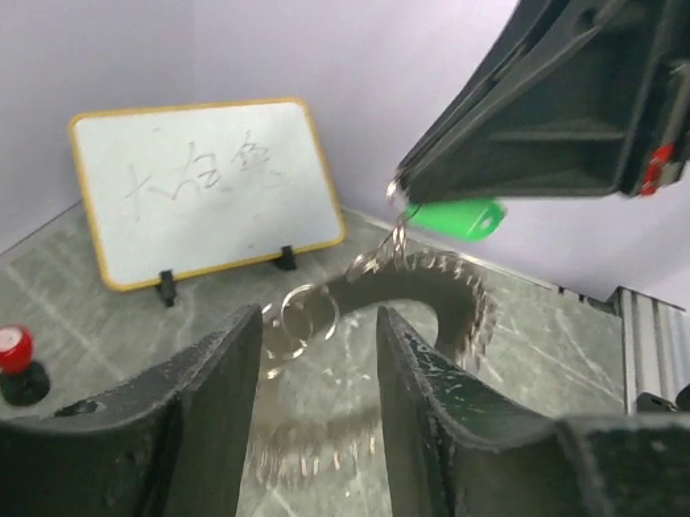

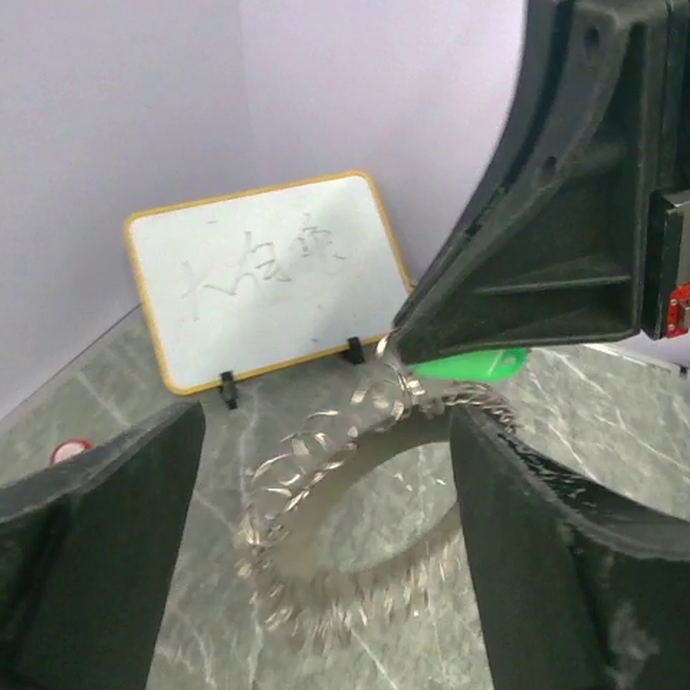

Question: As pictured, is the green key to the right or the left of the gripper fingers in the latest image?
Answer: right

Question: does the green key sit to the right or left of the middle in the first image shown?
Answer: right

